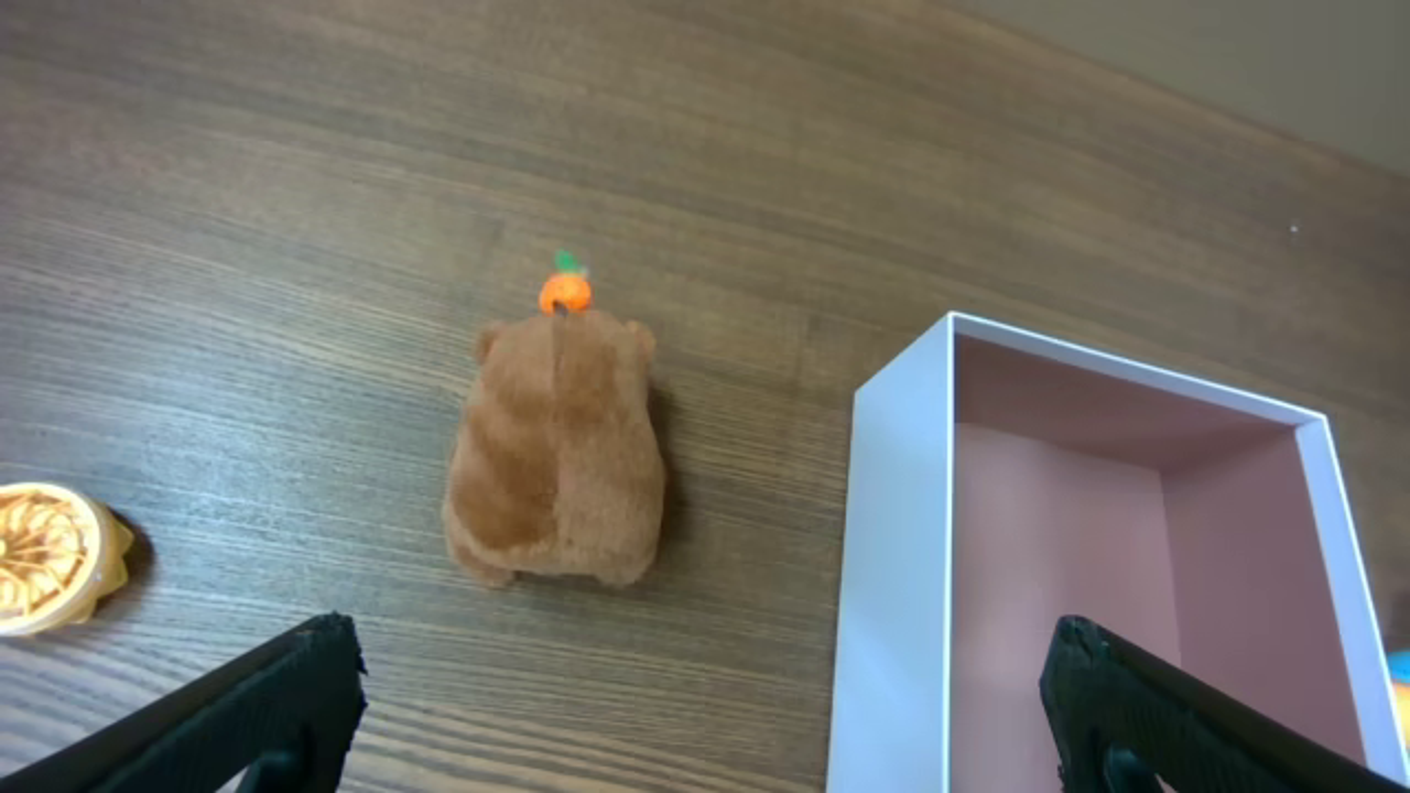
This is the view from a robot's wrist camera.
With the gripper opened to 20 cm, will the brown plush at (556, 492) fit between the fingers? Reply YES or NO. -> YES
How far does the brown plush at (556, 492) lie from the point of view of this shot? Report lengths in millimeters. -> 234
